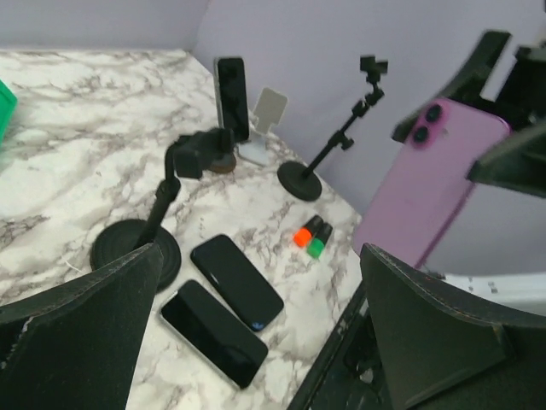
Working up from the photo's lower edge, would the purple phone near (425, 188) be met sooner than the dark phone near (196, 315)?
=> no
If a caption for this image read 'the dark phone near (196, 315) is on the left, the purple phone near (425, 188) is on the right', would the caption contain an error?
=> no
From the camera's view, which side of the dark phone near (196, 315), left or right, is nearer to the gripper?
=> right
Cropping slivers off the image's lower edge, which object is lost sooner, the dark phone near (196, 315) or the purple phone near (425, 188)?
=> the dark phone
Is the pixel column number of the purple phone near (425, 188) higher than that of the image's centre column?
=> yes
